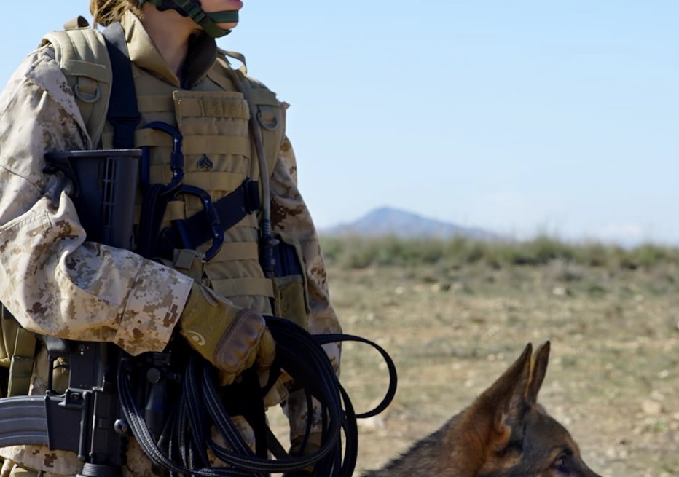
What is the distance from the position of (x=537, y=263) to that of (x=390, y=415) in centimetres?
1599

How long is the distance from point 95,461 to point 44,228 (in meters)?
0.56

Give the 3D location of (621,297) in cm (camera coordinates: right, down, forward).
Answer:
(413, 87, 1831)

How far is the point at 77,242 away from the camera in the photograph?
9.32 ft

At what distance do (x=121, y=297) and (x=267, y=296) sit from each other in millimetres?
574

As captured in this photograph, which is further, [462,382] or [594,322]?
[594,322]

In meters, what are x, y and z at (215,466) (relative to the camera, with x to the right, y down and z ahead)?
(-0.30, 0.55, 3.08)

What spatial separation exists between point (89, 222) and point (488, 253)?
23342 mm

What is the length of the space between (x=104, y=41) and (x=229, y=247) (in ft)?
1.95

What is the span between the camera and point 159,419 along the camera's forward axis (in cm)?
298

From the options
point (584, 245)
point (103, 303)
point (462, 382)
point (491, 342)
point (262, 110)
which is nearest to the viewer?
point (103, 303)

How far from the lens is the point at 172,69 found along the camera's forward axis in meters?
3.21

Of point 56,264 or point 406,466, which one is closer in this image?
point 56,264

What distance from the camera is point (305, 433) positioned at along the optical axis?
343cm

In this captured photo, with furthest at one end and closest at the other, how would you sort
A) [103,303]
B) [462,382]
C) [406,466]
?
1. [462,382]
2. [406,466]
3. [103,303]

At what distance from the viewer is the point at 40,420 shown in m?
2.96

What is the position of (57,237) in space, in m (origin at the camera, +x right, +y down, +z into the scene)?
(-0.62, 0.00, 2.83)

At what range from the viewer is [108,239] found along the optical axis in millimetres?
2957

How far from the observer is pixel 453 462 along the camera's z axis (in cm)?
410

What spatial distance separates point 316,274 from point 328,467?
2.02 ft

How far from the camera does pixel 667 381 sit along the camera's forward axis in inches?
440

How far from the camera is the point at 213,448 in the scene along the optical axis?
2.98 metres

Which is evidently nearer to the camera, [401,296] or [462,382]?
[462,382]
